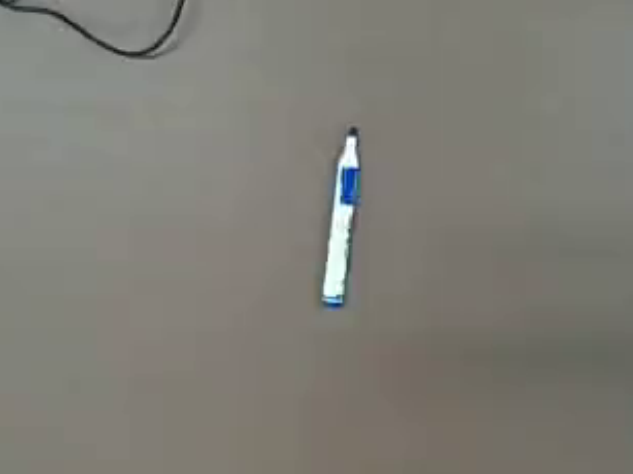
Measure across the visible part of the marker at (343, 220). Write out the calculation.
Actual size ≈ 13.8 cm
Edge pixels: (333, 306), (354, 128)
Apparent size = √((354 - 333)² + (306 - 128)²) = 179 px
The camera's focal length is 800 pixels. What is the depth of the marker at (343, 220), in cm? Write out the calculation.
Distance = focal length × actual size / apparent size = 800 × 13.8 / 179 = 61.7 cm
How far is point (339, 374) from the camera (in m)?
0.637
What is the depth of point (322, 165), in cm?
61.5
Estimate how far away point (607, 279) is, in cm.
61.7
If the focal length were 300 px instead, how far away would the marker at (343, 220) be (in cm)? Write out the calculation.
Distance = focal length × actual size / apparent size = 300 × 13.8 / 179 = 23.1 cm
